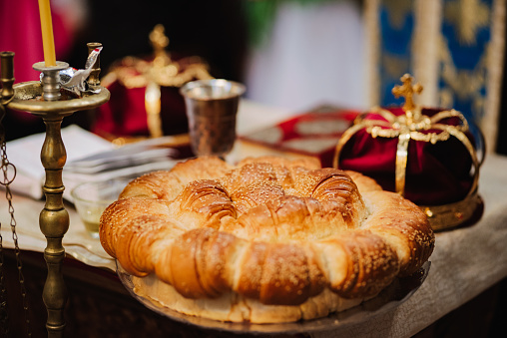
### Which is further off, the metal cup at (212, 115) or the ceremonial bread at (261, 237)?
The metal cup

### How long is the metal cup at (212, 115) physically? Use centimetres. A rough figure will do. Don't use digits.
Ten centimetres

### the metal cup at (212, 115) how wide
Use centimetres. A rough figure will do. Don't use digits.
Seven centimetres

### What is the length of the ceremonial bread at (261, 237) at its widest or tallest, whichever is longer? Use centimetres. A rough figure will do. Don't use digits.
Thirty-three centimetres

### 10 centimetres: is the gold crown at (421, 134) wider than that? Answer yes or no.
Yes

